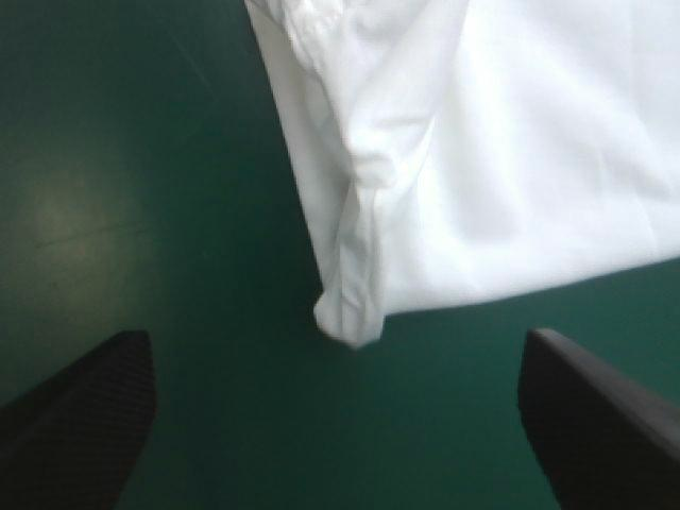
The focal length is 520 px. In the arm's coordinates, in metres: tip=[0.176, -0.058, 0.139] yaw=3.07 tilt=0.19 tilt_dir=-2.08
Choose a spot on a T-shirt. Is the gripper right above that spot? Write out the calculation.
T-shirt: pixel (351, 320)
Going straight down, the gripper lands at: (326, 293)
Error right in the image ≈ 0.008 m
Error up in the image ≈ -0.007 m
Image right, in the arm's axes = (cos(yaw), sin(yaw)) = (cos(3.07), sin(3.07)) = (-0.997, 0.072)
Image up, in the arm's axes = (-sin(yaw), cos(yaw)) = (-0.072, -0.997)
Move = error right × image right + error up × image up = 0.008 × (-0.997, 0.072) + (-0.007) × (-0.072, -0.997) = (-0.007, 0.008) m
Target = tip + move = (0.176, -0.058) + (-0.007, 0.008) = (0.169, -0.050) m
Length of the move = √((-0.007)² + 0.008²) = 0.011 m
Lined up (within 0.02 m)? 0.011 < 0.02, so yes
